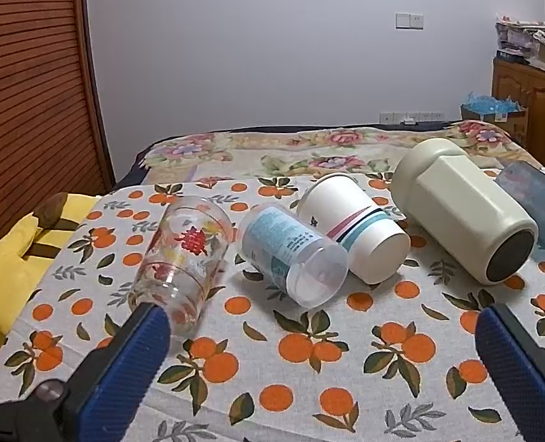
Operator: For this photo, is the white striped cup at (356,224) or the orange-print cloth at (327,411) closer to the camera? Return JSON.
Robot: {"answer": "orange-print cloth"}
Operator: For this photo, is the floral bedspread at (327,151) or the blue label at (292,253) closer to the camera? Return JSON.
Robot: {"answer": "blue label"}
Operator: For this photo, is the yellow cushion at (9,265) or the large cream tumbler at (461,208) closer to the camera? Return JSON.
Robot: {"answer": "large cream tumbler"}
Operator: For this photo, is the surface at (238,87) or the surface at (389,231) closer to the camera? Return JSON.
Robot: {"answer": "surface at (389,231)"}
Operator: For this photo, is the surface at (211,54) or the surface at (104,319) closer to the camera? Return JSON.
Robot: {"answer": "surface at (104,319)"}
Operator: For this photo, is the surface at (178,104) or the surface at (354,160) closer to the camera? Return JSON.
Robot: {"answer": "surface at (354,160)"}
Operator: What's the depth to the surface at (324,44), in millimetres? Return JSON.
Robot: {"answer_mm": 2027}
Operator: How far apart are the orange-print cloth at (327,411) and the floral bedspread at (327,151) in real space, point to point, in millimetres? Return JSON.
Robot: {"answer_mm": 1168}
